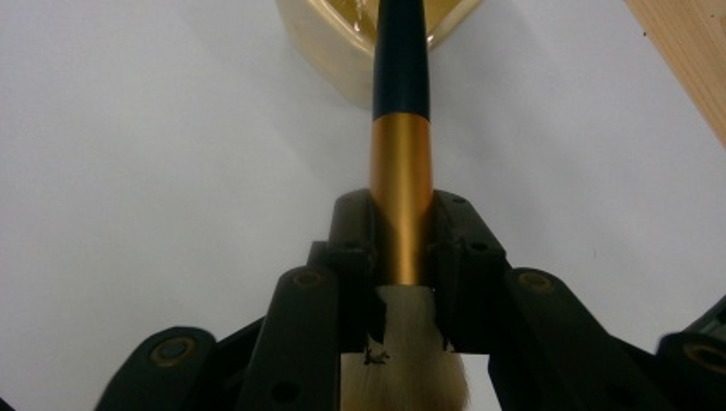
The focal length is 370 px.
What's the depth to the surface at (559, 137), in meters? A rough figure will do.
0.27 meters
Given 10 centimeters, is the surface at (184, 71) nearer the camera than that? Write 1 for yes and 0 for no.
0
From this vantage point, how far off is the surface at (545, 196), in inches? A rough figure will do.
11 inches
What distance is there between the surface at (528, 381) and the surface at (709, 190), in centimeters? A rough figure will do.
33 centimeters
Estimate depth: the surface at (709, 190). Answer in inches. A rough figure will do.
11 inches
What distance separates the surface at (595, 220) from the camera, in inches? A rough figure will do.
11 inches
